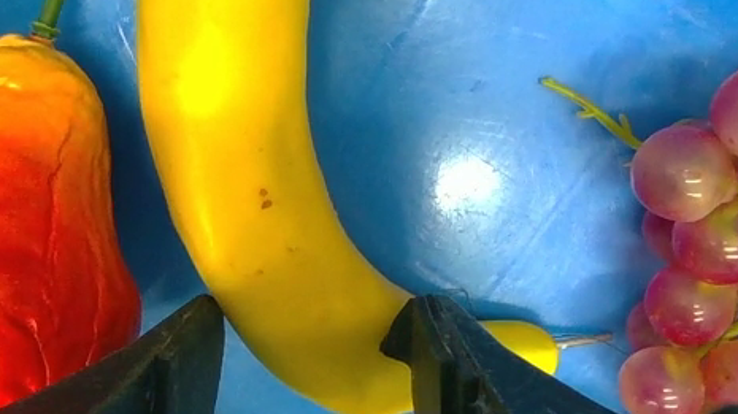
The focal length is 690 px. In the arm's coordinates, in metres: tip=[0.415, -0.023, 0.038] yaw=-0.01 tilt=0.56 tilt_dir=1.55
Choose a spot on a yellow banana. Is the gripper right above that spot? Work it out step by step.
Yellow banana: pixel (311, 303)
Where the gripper would land: (315, 306)
Offset right in the image ≈ 0.000 m
Offset up in the image ≈ 0.005 m
Image right, in the arm's axes = (cos(yaw), sin(yaw)) = (cos(-0.01), sin(-0.01)) = (1.000, -0.010)
Image up, in the arm's axes = (-sin(yaw), cos(yaw)) = (0.010, 1.000)
Move = offset right × image right + offset up × image up = 0.000 × (1.000, -0.010) + 0.005 × (0.010, 1.000) = (0.000, 0.005) m
Target = tip + move = (0.415, -0.023) + (0.000, 0.005) = (0.415, -0.018) m
Length of the move = √(0.000² + 0.005²) = 0.005 m
Lined up (within 0.02 m)? 0.005 < 0.02, so yes
